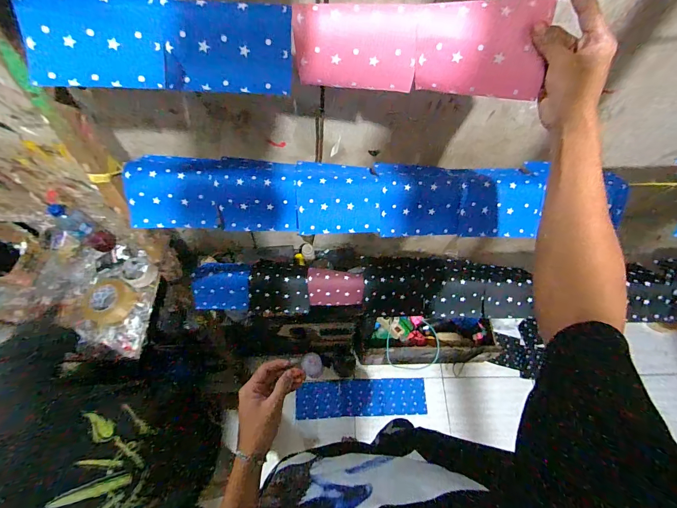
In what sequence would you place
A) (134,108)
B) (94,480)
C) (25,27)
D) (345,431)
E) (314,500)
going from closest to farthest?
1. (314,500)
2. (25,27)
3. (94,480)
4. (134,108)
5. (345,431)

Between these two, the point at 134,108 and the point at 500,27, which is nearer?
the point at 500,27

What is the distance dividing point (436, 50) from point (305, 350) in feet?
4.314

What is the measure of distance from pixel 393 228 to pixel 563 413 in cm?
38.9

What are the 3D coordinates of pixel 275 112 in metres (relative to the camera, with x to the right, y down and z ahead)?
(-0.134, -0.301, 0.701)

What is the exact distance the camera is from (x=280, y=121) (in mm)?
719

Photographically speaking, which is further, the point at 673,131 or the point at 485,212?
the point at 673,131

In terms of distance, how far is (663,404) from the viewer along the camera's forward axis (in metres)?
1.045

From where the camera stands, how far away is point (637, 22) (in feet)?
1.762

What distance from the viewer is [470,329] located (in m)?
1.496

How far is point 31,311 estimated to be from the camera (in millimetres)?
1025

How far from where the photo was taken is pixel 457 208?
0.608m

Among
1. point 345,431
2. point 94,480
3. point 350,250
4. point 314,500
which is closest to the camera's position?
point 314,500

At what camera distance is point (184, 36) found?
389mm

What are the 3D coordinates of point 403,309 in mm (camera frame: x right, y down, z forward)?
(166, 142, 846)

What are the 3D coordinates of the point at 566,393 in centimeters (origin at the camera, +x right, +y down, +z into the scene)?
(21.7, 13.3, 31.4)

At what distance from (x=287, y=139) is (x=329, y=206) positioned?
10.10 inches

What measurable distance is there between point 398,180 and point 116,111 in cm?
61.3

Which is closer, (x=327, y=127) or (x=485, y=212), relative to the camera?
(x=485, y=212)

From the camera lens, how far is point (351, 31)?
39.3cm

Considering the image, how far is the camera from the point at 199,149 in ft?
2.606

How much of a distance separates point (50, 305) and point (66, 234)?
0.230m

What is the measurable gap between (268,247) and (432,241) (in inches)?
24.49
